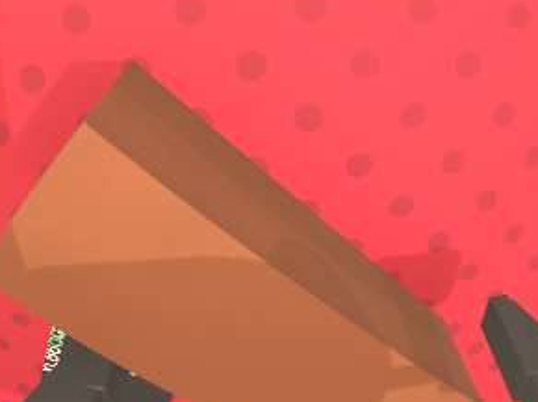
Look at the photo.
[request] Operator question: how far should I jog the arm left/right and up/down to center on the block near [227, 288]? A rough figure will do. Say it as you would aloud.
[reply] left: twenty-one millimetres / up: thirty-one millimetres
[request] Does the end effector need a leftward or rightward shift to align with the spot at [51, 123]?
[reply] left
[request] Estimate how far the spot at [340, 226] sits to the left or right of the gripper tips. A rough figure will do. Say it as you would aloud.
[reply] right: nine millimetres
